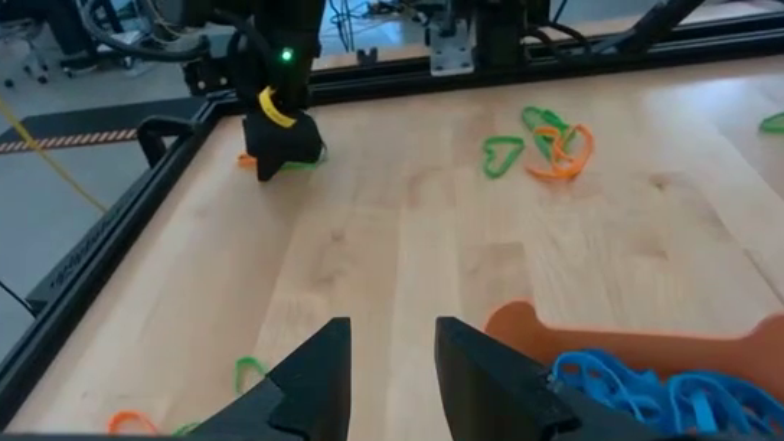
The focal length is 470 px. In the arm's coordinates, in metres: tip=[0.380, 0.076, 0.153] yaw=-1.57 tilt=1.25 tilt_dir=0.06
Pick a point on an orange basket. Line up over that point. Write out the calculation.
Orange basket: pixel (764, 358)
Going straight down, the gripper lands: below the image
Offset right in the image ≈ 0.167 m
Offset up in the image ≈ 0.070 m
Image right, in the arm's axes = (cos(yaw), sin(yaw)) = (cos(-1.57), sin(-1.57)) = (0.001, -1.000)
Image up, in the arm's axes = (-sin(yaw), cos(yaw)) = (1.000, 0.001)
Move = offset right * image right + offset up * image up = 0.167 * (0.001, -1.000) + 0.070 * (1.000, 0.001) = (0.070, -0.167) m
Goal = tip + move = (0.380, 0.076) + (0.070, -0.167) = (0.450, -0.091) m
Distance to move = sqrt(0.070^2 + (-0.167)^2) = 0.181 m
Lined up before moving (within 0.02 m)? 0.181 >= 0.02, so no
